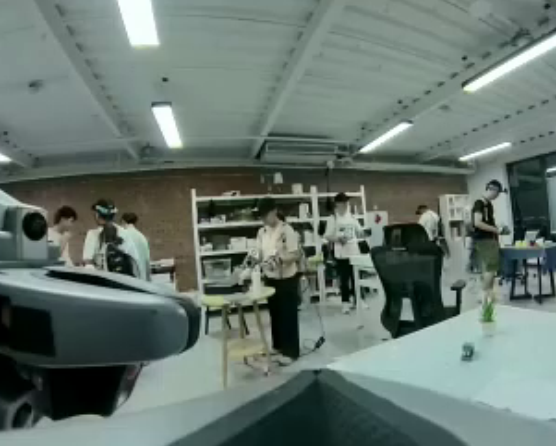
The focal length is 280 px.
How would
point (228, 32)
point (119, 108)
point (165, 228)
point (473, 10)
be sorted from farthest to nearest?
point (165, 228) → point (119, 108) → point (228, 32) → point (473, 10)

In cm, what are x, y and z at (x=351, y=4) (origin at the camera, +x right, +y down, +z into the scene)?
(56.0, -182.7, 193.1)

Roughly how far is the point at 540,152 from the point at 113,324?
6.80 meters

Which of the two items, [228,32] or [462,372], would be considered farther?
[228,32]

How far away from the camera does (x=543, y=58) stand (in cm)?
211.1

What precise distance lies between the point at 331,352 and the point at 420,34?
3.29m

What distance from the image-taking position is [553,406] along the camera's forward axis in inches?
11.85

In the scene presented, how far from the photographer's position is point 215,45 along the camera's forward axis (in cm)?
241.2

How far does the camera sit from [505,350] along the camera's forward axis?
556mm

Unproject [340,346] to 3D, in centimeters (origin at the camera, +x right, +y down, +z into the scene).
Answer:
(63.6, 129.8, 269.1)

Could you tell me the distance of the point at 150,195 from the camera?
4914 millimetres

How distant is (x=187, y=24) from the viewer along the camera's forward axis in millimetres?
2096

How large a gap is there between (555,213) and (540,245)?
104.15 inches

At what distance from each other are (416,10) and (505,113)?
3.26 metres

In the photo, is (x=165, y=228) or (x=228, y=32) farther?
(x=165, y=228)

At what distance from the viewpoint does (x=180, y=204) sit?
4.96 meters

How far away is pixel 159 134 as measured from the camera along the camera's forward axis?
4.35m

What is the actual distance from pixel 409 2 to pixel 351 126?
272.4cm

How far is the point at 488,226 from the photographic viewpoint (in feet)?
9.68

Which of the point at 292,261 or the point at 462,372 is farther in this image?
the point at 292,261

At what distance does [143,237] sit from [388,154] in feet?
15.46

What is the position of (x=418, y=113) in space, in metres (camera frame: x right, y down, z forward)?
(1.986, -1.603, 3.558)

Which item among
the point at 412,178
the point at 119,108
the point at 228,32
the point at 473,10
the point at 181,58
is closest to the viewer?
the point at 473,10
